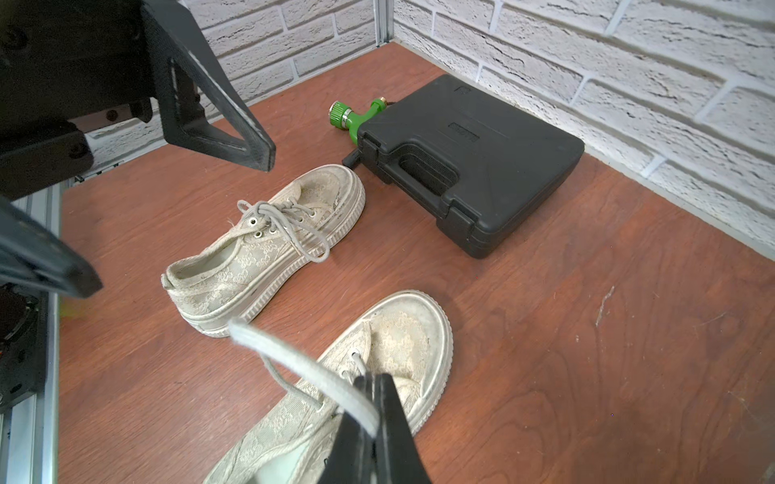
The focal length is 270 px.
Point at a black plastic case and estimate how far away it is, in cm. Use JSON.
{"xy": [474, 157], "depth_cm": 32.5}
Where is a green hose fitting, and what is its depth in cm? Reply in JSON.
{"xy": [345, 119], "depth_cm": 45.5}
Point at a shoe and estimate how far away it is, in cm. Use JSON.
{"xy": [222, 284], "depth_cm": 26.8}
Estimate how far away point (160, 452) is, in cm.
25.0
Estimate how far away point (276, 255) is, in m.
0.29
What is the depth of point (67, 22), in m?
0.12
